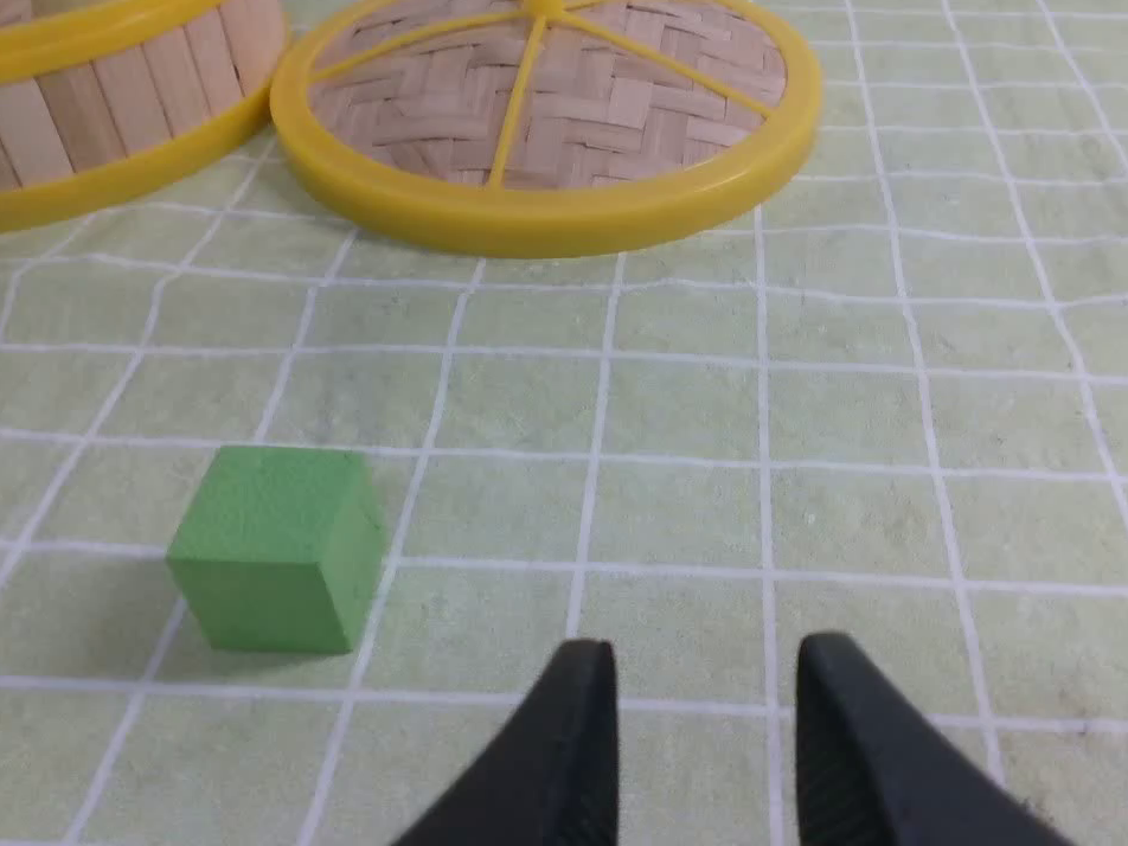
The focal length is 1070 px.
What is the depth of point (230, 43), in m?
0.411
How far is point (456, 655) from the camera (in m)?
0.255
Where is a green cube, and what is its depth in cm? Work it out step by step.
Pixel: (276, 548)
Edge pixels: (171, 545), (382, 553)
Size in pixels = √((382 − 171)² + (553 − 545)²) = 211 px
Real size ≈ 4.9 cm
Distance = focal length × real size / size in pixels = 1070 × 4.9 / 211 = 24.8 cm
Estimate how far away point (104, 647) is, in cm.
25.6
